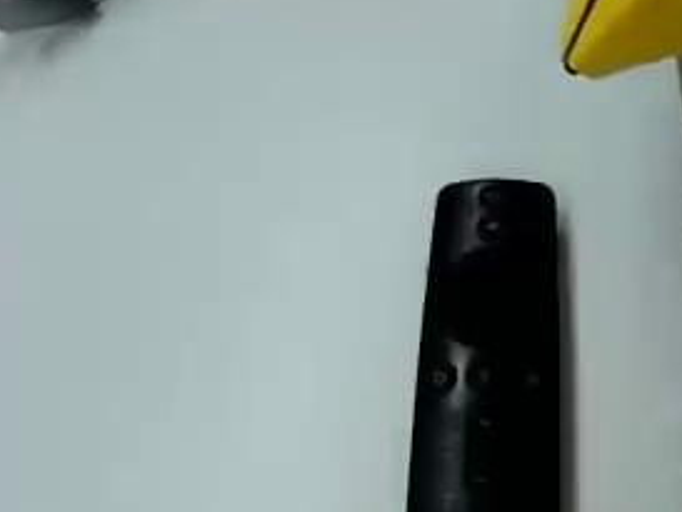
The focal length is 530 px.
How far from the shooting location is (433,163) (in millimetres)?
189

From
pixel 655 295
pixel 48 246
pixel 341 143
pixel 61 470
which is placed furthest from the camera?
pixel 48 246

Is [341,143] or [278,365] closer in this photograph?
[278,365]

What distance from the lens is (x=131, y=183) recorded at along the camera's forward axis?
9.35 inches

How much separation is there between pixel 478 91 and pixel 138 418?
17.7 cm

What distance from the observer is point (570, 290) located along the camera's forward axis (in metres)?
0.147

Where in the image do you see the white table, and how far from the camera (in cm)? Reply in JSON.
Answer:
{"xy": [133, 393], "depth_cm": 17.2}

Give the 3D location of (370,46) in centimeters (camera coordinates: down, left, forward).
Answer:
(-10.3, -0.9, 24.5)

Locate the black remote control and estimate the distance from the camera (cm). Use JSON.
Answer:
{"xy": [483, 445], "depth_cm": 10.9}

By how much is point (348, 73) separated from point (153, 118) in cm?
10.6

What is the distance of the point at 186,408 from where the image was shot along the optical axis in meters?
0.162

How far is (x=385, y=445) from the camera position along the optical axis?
0.137 meters

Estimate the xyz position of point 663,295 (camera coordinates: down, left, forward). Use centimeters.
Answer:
(0.9, -9.5, 13.7)

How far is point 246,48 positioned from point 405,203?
0.158m

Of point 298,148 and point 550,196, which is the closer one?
point 550,196

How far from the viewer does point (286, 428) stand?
5.83 inches

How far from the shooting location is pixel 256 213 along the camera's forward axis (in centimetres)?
19.9

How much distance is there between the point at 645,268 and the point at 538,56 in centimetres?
11.7

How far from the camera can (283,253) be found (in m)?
0.184
